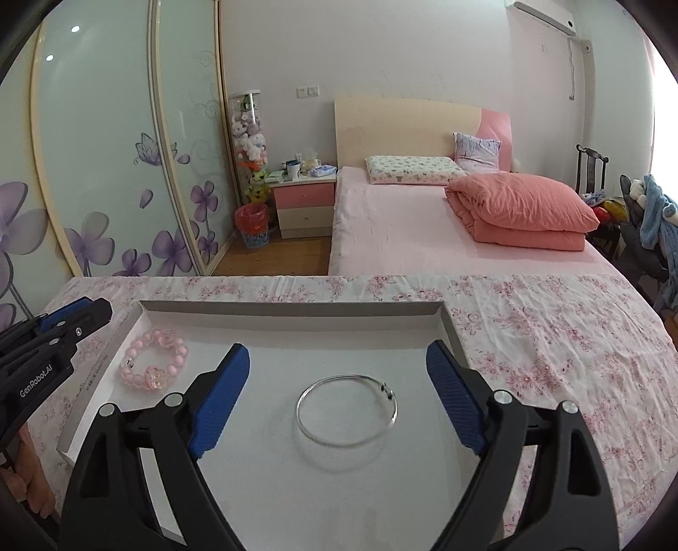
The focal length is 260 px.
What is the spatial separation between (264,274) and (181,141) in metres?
1.013

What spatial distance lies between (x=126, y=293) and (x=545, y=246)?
1353 mm

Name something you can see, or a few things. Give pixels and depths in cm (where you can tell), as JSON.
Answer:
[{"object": "bed", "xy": [423, 241], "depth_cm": 98.6}, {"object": "white tray", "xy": [293, 311], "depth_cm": 23.2}, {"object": "bead bracelet", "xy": [155, 360]}, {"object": "bench", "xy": [551, 339], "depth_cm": 20.1}, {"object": "silver bangle", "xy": [346, 409]}]

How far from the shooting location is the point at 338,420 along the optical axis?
16.7 cm

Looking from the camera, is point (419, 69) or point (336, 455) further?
point (419, 69)

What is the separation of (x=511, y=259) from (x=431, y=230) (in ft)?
1.197

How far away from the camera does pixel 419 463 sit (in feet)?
0.439

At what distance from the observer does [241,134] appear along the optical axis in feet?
5.398

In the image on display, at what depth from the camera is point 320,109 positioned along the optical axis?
1718 mm

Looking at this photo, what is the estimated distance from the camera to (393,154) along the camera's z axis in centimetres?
182.9

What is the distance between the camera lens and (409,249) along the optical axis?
94.5 centimetres

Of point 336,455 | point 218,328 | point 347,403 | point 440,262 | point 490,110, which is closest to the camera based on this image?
point 336,455

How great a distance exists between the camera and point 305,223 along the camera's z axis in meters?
1.891

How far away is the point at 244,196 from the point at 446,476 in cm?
227.1

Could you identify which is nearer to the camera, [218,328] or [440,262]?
[218,328]

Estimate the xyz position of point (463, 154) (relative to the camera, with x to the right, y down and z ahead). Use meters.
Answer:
(0.952, -0.913, 1.674)

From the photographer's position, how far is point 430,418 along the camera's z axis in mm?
161

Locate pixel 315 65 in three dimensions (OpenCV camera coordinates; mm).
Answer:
(-173, -1590, 1505)
